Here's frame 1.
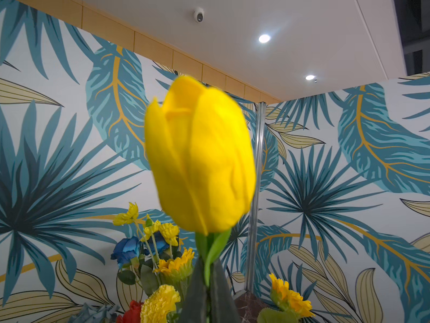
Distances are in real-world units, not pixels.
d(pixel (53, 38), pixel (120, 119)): 23 cm.
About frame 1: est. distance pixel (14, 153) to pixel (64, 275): 32 cm.
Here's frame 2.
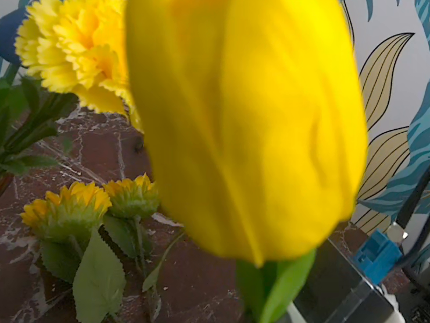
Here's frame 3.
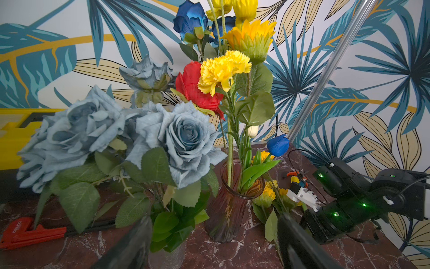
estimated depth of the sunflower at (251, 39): 21 cm.
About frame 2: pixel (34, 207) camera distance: 48 cm.
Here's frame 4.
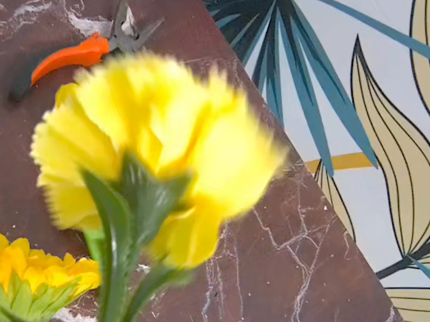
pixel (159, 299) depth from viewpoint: 29 cm.
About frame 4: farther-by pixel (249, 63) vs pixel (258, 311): 16 cm.
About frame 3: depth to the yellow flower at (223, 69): 17 cm.
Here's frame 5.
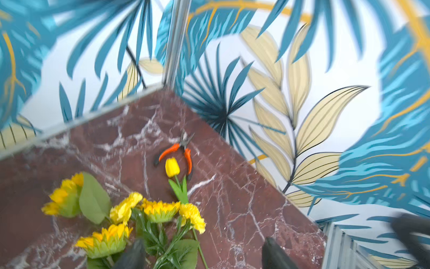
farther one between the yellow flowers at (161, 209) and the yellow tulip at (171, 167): The yellow tulip.
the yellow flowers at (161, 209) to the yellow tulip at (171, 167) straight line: 12 cm.
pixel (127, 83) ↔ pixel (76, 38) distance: 19 cm.
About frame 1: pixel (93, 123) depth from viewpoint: 50 cm.
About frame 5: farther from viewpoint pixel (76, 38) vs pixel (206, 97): Pixel (206, 97).
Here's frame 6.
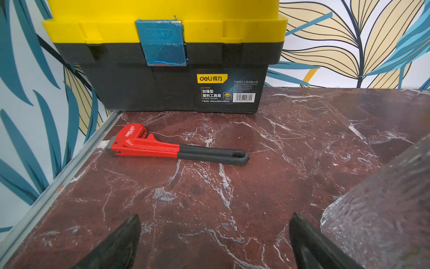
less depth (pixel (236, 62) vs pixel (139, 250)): Pixel (139, 250).
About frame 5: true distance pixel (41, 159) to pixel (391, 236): 90 cm.
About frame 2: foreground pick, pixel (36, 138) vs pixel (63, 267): Pixel (36, 138).
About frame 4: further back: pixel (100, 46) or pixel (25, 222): Pixel (100, 46).
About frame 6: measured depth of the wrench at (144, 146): 24 cm.
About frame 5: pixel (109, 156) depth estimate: 44 cm.
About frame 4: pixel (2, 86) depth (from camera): 27 cm.
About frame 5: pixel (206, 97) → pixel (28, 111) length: 48 cm.
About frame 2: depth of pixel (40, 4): 16 cm.
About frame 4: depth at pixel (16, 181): 25 cm.
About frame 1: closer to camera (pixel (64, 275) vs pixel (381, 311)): Pixel (64, 275).
